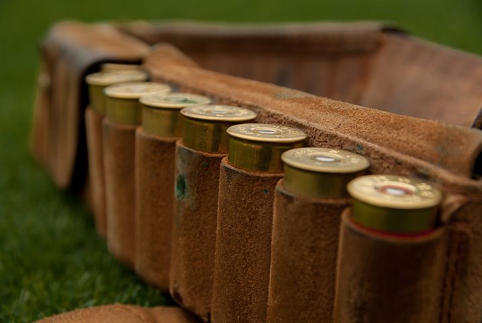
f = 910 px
What is the distance between the camera and the shell casing rim @ (393,201)?
A: 14.2 cm
B: 21.3 cm
B
longest dimension the shell casing rim @ (393,201)
A: 8.4 cm
B: 4.3 cm
C: 2.2 cm
D: 16.2 cm
C
